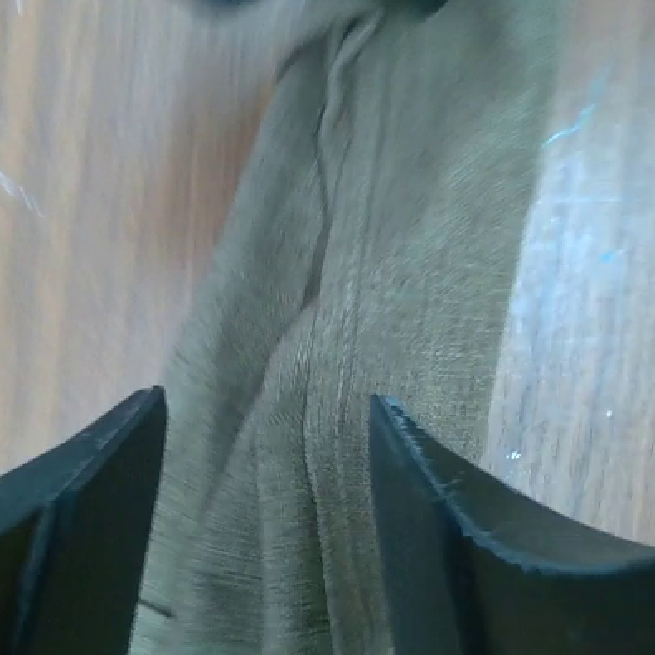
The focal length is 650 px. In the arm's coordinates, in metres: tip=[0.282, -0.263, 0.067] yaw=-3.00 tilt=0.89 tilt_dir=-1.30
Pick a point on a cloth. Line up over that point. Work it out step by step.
Cloth: at (362, 276)
Where the gripper would land: (286, 395)
Gap right in the image ~ 0.021 m
Gap up in the image ~ 0.032 m
Image right, in the arm's axes = (cos(yaw), sin(yaw)) = (cos(-3.00), sin(-3.00)) = (-0.990, -0.141)
Image up, in the arm's axes = (-sin(yaw), cos(yaw)) = (0.141, -0.990)
Move = gap right * image right + gap up * image up = 0.021 * (-0.990, -0.141) + 0.032 * (0.141, -0.990) = (-0.016, -0.035) m
Target = tip + move = (0.282, -0.263) + (-0.016, -0.035) = (0.266, -0.298) m
Length of the move = sqrt((-0.016)**2 + (-0.035)**2) = 0.038 m
Lined up already (within 0.02 m)? 0.038 >= 0.02, so no
